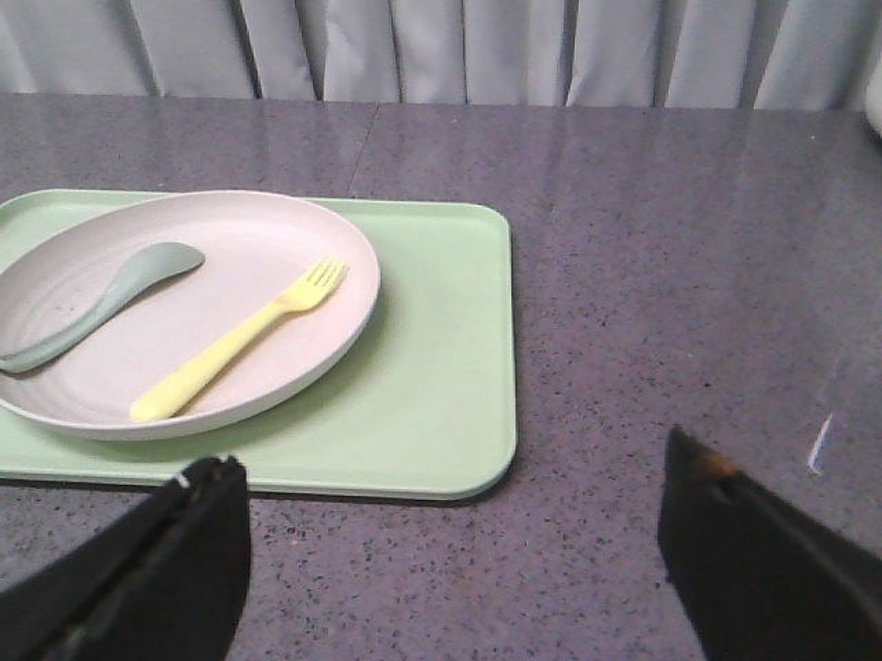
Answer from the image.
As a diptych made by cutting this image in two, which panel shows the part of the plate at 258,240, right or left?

left

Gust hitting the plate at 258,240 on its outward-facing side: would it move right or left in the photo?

right

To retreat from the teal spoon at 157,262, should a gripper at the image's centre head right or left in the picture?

right

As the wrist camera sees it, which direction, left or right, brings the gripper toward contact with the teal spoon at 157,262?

left

